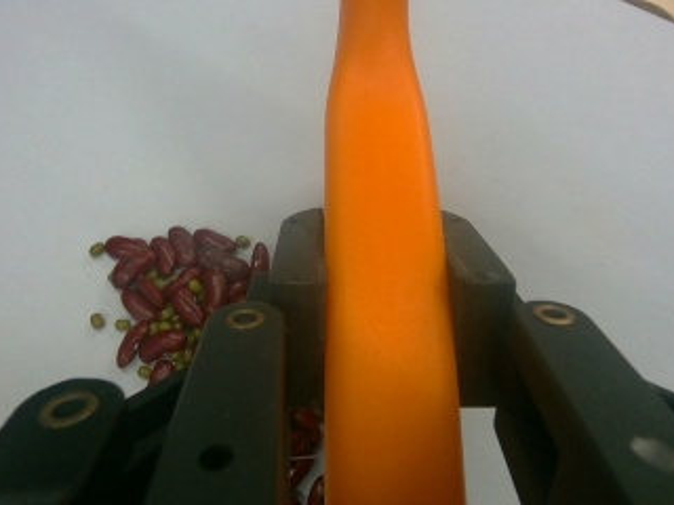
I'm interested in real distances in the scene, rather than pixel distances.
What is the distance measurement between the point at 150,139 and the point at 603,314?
187mm

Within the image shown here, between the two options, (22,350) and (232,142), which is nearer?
(22,350)

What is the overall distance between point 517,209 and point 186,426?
16.5 cm

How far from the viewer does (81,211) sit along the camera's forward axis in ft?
0.551

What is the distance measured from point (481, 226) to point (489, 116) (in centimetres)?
5.5

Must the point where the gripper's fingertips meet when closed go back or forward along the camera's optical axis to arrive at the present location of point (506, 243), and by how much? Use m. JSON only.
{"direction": "forward", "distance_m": 0.066}

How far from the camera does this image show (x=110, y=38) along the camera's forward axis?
0.199 m

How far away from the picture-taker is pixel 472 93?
205mm

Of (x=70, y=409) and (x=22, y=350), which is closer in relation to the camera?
(x=70, y=409)

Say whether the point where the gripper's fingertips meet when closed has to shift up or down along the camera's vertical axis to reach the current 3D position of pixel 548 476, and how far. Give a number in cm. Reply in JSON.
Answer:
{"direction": "down", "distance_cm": 2.3}

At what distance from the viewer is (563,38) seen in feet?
0.734

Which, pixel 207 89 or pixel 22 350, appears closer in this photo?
pixel 22 350

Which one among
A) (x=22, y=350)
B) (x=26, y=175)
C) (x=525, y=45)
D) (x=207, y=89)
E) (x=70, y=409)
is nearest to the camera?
(x=70, y=409)

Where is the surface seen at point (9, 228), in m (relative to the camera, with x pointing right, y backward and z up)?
(-0.117, -0.163, 0.009)

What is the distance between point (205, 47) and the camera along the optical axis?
20.2cm

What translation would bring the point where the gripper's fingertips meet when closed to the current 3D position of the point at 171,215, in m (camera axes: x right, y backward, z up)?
(-0.071, -0.058, 0.020)

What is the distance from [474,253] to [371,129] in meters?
0.028

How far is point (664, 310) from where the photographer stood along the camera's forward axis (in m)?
0.173

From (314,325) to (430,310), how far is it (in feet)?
0.062

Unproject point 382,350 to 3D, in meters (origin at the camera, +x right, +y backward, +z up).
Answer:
(0.007, -0.072, -0.015)

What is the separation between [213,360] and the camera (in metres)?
0.061

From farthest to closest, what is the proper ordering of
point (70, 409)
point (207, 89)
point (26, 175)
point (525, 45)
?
1. point (525, 45)
2. point (207, 89)
3. point (26, 175)
4. point (70, 409)

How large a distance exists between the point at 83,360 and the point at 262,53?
144 mm

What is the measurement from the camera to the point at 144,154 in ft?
0.588

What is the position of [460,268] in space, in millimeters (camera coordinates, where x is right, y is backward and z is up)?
(20, -75, -3)

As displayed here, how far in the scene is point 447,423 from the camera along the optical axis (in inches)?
2.75

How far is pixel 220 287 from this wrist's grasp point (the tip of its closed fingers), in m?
0.066
